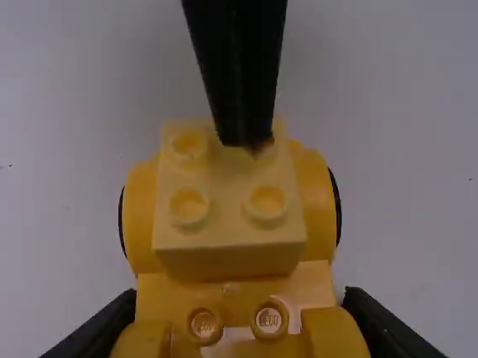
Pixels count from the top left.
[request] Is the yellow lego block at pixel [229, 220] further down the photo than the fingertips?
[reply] no
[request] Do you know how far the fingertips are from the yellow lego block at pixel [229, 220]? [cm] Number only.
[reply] 3.7
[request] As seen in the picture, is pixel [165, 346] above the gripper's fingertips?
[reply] no
